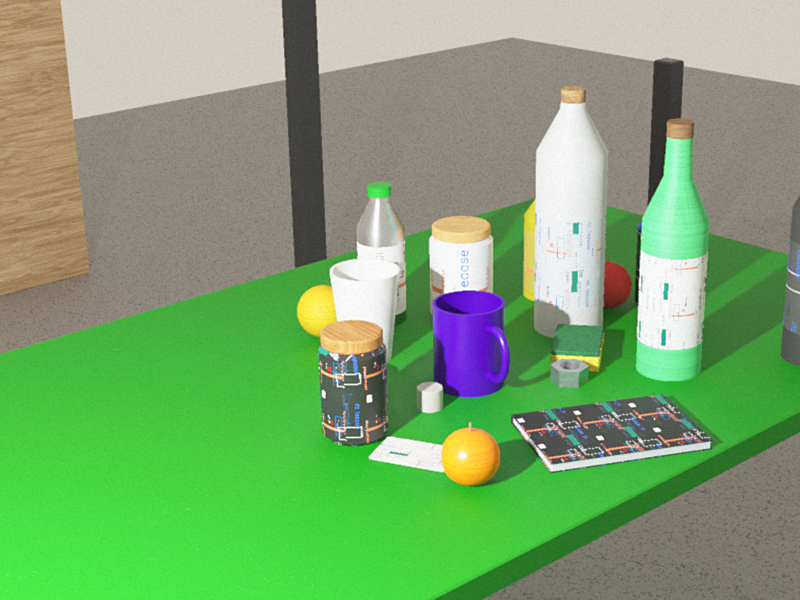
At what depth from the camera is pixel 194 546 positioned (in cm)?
130.2

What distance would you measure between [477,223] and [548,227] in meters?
0.119

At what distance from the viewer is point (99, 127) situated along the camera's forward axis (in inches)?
236.73

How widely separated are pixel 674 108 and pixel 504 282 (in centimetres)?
189.2

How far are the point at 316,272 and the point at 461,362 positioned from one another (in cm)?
48.3

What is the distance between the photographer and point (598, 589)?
2.537m

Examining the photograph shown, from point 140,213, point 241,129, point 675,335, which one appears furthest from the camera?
point 241,129

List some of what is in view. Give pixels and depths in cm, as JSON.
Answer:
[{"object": "bottle", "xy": [570, 219], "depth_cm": 170.1}, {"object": "ball", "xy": [317, 309], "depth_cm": 174.2}]

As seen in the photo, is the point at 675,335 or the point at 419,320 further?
the point at 419,320

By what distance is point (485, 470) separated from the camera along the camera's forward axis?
4.517ft

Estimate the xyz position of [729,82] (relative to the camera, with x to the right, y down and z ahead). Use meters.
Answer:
(1.563, -1.032, 6.604)

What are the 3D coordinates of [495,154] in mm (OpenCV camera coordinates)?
(374, -569, 5447)

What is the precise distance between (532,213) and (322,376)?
0.500 metres

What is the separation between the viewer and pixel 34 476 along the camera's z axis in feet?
4.725

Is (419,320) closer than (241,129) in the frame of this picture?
Yes

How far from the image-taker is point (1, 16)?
383.8 cm

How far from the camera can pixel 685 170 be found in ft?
5.134

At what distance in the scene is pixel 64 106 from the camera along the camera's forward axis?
4.034 m
